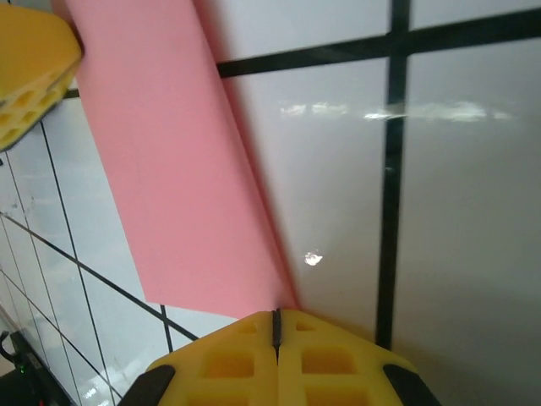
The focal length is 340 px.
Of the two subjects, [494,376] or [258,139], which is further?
[258,139]

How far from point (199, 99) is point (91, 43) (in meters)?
0.063

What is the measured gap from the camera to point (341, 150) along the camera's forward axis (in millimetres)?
72

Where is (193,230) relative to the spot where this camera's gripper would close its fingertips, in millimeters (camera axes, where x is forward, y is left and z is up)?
(24, 29, 26)

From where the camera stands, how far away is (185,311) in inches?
5.39

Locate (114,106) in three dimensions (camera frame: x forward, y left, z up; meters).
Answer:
(0.130, 0.061, 0.039)

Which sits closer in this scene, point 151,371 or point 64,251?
point 151,371

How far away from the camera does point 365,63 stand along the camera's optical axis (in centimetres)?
6.3

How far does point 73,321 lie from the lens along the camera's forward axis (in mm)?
263

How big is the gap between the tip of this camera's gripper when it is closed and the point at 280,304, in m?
0.007

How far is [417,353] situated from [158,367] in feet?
0.180

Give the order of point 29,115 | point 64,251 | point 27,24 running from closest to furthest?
1. point 27,24
2. point 29,115
3. point 64,251

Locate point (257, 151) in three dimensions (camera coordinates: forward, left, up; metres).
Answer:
(0.088, 0.003, 0.014)

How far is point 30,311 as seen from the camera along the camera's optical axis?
0.380m

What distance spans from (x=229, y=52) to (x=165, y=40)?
27 mm

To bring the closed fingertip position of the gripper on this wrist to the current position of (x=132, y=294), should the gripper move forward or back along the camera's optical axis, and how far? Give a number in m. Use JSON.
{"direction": "forward", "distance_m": 0.076}

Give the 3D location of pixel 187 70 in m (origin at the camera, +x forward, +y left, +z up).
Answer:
(0.096, 0.024, 0.039)

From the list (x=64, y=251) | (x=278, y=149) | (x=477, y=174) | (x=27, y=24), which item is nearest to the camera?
(x=477, y=174)

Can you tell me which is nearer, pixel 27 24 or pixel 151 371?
pixel 151 371

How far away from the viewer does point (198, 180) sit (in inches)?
4.24

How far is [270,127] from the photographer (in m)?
0.083

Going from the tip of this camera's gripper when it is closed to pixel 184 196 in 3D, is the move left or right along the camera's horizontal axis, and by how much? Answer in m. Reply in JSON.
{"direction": "left", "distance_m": 0.032}

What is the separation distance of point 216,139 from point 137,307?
11.4 cm

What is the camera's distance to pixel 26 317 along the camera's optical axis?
41.0cm

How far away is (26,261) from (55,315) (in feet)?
0.207

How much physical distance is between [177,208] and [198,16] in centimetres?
6.2

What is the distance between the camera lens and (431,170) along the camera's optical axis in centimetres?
6.1
